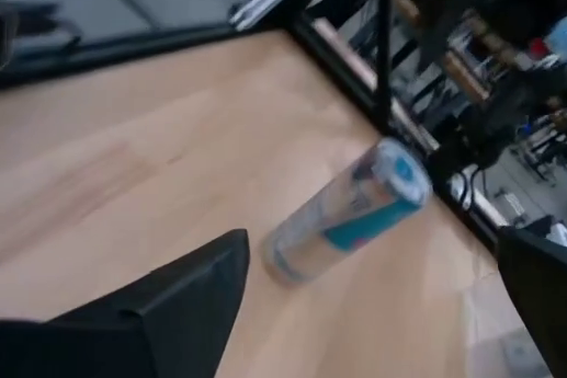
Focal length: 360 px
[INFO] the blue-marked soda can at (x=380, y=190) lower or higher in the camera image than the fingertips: Higher
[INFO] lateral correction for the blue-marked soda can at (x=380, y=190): Right
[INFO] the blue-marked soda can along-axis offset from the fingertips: 11 cm
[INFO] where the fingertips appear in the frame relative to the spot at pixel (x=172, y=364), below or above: Above
